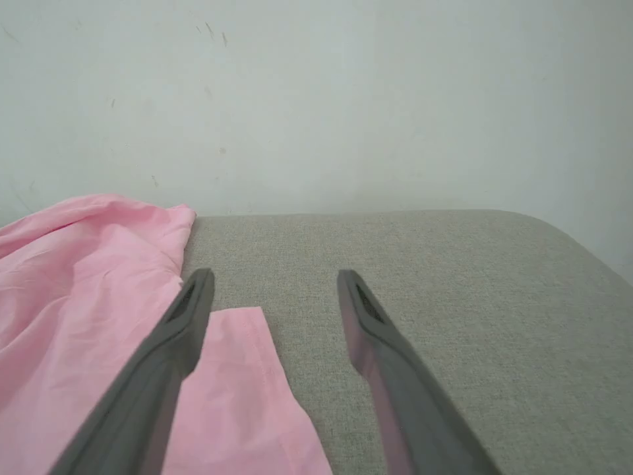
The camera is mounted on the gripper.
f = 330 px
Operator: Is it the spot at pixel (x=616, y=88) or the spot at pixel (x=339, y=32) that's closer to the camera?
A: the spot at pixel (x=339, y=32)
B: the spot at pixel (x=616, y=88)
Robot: A
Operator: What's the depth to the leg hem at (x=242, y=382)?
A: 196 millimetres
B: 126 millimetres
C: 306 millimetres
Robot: A
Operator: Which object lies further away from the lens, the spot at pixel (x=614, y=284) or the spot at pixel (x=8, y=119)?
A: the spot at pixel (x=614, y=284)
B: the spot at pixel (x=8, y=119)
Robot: B
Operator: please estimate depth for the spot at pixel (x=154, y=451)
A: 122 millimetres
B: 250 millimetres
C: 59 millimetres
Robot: C
